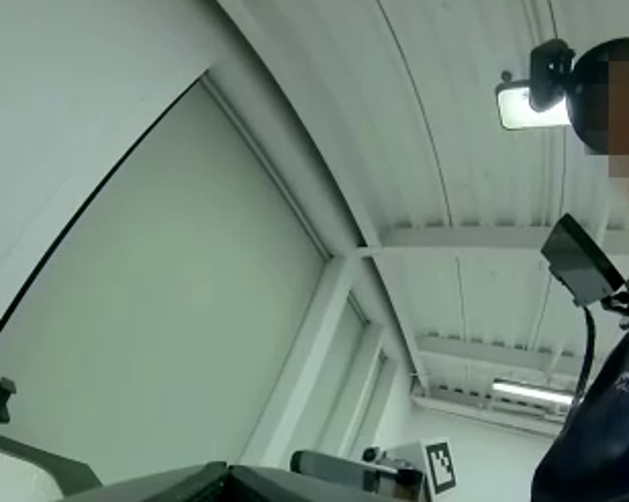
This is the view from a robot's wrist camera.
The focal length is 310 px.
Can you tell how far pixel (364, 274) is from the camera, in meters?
2.657 m
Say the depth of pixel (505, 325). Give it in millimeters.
2855 mm
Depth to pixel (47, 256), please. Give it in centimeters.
79.6 cm
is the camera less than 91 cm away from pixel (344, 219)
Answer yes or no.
no
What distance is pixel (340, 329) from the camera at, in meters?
2.688 m
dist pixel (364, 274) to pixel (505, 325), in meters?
1.523 m
